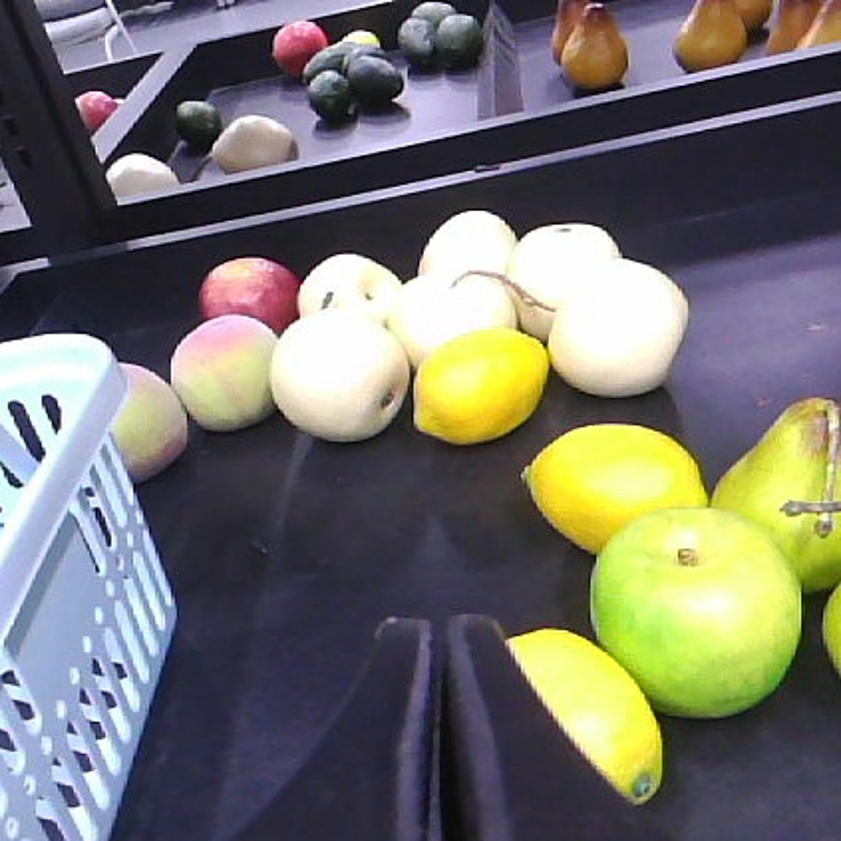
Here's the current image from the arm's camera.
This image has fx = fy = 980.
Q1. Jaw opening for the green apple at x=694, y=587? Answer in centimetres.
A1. Somewhere near 7.7 centimetres.

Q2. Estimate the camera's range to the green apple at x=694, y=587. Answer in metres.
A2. It's roughly 0.363 metres from the lens.

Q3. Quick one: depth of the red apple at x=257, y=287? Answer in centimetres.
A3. About 70.7 centimetres.

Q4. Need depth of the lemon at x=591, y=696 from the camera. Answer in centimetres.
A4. Approximately 35.3 centimetres.

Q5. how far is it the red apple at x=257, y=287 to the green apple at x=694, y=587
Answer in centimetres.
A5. Roughly 44.2 centimetres in a straight line.

